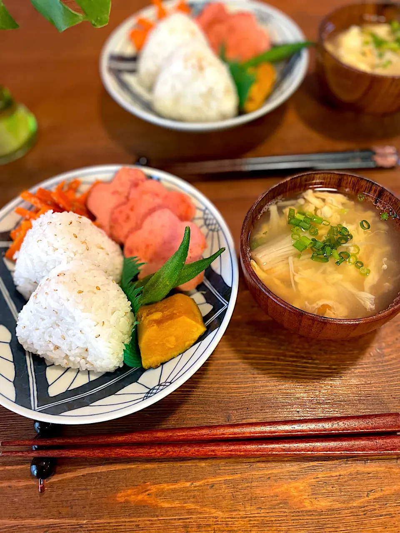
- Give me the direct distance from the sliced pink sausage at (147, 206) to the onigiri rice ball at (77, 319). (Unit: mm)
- 114 mm
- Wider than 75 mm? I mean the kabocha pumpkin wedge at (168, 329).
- No
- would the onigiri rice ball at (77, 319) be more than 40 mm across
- Yes
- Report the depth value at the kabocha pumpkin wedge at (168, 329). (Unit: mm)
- 389 mm
